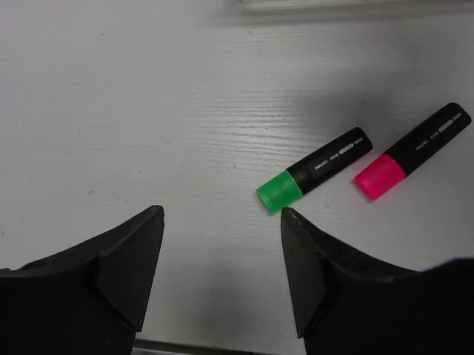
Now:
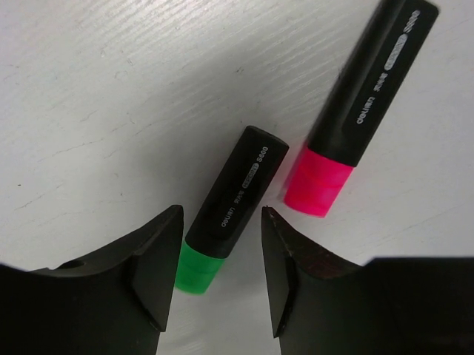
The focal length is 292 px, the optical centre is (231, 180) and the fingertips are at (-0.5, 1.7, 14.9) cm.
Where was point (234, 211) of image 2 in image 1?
[327, 163]
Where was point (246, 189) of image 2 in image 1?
[340, 155]
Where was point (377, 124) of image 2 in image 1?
[427, 157]
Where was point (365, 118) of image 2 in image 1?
[421, 149]
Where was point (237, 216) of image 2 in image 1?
[326, 167]
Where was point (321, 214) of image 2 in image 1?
[374, 198]
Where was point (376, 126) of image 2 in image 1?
[427, 158]
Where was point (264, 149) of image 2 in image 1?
[360, 139]
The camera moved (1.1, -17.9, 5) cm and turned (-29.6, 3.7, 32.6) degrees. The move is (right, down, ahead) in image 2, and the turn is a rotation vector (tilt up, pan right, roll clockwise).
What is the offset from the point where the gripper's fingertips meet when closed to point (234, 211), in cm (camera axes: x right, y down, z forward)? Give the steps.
In image 1: (327, 163)
Lens distortion: small
With the camera's turn undone = (327, 163) rotated by (29.6, -3.7, -32.6) degrees = (249, -58)
Disparity in y = -58 - 211 = -269 px
Pixels from centre = -58 - 180 = -238 px
Depth = (focal length × move down - pixels from centre × move ahead) / disparity = (292 × (-17.9) - (-238) × 5) / (-269) = (-5226.8 - (-1190)) / (-269) = -4036.8 / (-269) = 15.0 cm
Right of the camera = (x - centre x) × depth / focal length = (234 - 231) × 15.0 / 292 = 0.2 cm
Down from the camera = (y - centre y) × depth / focal length = (211 - 180) × 15.0 / 292 = 1.6 cm
From the fingertips = (right, down, depth) - fingertips = (0.2, 1.6, 15.0) - (-0.5, 1.7, 14.9) = (0.7, -0.1, 0.1) cm
Between the fingers? yes
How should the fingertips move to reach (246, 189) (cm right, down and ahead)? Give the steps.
In image 1: (340, 155)
Lens distortion: small
With the camera's turn undone = (340, 155) rotated by (29.6, -3.7, -32.6) degrees = (258, -79)
Disparity in y = -79 - 189 = -268 px
Pixels from centre = -79 - 180 = -259 px
Depth = (focal length × move down - pixels from centre × move ahead) / disparity = (292 × (-17.9) - (-259) × 5) / (-268) = (-5226.8 - (-1295)) / (-268) = -3931.8 / (-268) = 14.7 cm
Right of the camera = (x - centre x) × depth / focal length = (246 - 231) × 14.7 / 292 = 0.8 cm
Down from the camera = (y - centre y) × depth / focal length = (189 - 180) × 14.7 / 292 = 0.5 cm
From the fingertips = (right, down, depth) - fingertips = (0.8, 0.5, 14.7) - (-0.5, 1.7, 14.9) = (1.3, -1.2, -0.2) cm
Between the fingers? maybe
